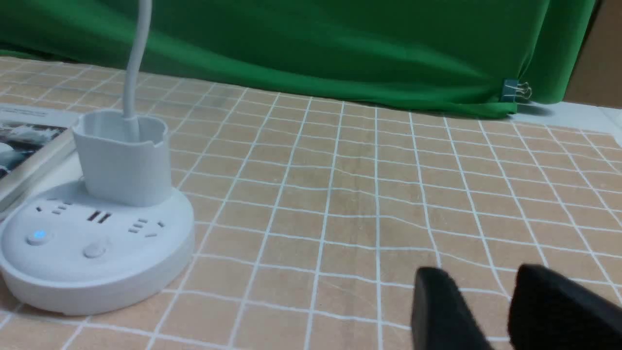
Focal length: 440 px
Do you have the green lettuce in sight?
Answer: no
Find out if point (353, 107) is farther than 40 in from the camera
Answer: no
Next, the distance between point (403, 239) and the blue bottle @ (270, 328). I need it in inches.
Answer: not in the image
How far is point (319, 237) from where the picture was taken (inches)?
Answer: approximately 15.4 in
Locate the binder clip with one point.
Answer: (515, 90)
